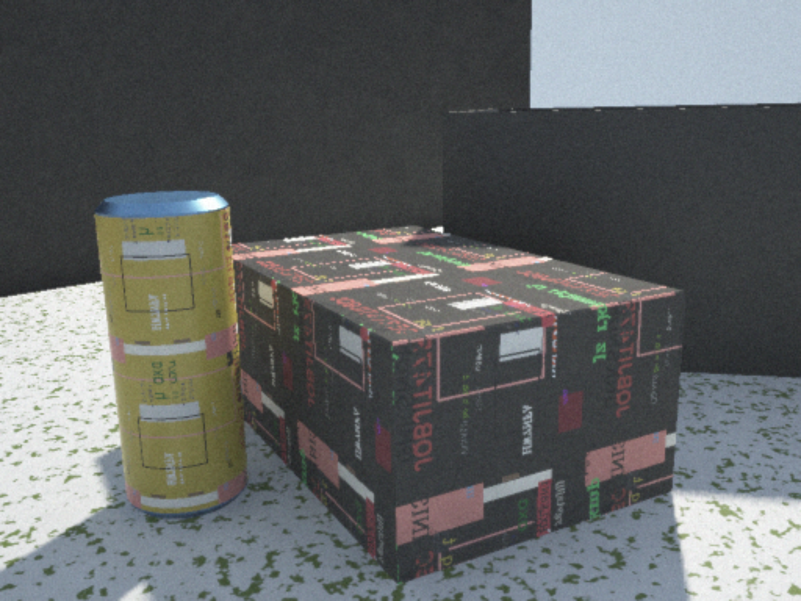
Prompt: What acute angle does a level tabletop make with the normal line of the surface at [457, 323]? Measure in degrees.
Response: 89°

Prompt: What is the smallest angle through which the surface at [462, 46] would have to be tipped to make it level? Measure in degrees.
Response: 90°

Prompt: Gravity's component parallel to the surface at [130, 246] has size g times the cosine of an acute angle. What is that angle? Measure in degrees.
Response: 0°

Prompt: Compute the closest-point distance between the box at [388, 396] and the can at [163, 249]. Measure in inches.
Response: 0.8 inches

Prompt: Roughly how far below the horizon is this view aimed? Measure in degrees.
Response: 14°

